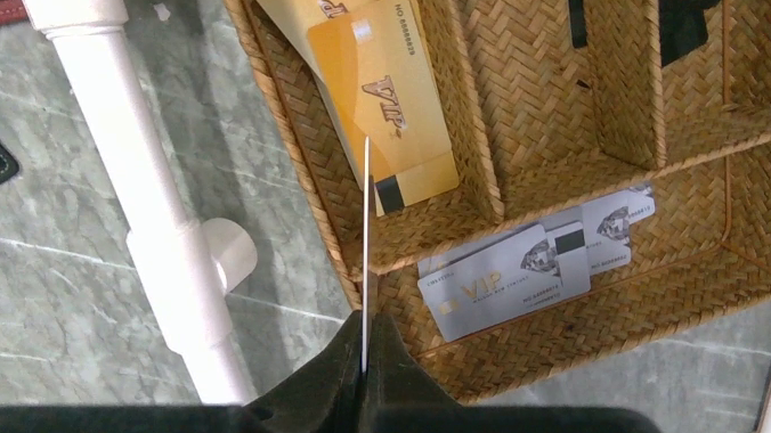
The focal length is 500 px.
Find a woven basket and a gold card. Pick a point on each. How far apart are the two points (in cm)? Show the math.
Woven basket: at (581, 123), depth ≈ 28.7 cm
Gold card: at (365, 45), depth ≈ 24.7 cm
Difference in the image plane ≈ 12.7 cm
Depth difference = 28.7 − 24.7 = 4.0 cm
Straight-line distance = √(difference in the image plane² + depth difference²) = √(12.7² + 4.0²) = 13.3 cm
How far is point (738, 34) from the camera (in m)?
0.272
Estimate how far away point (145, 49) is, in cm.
24.1
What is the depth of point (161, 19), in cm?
23.6
